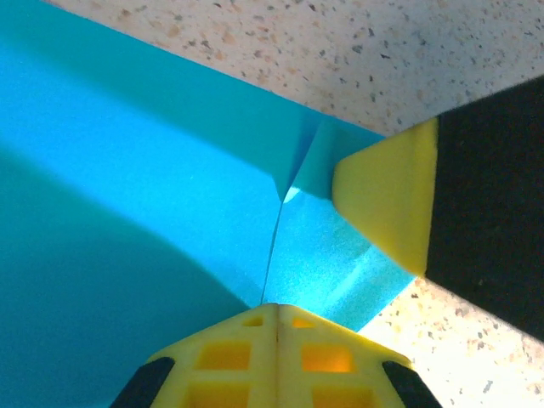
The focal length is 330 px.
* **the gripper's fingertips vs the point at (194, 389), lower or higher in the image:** higher
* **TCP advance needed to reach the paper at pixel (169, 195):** 0.014 metres
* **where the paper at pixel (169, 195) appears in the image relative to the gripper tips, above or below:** above
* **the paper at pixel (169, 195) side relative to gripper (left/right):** left
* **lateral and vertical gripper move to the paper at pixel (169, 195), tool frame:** left: 0.030 metres, then up: 0.034 metres
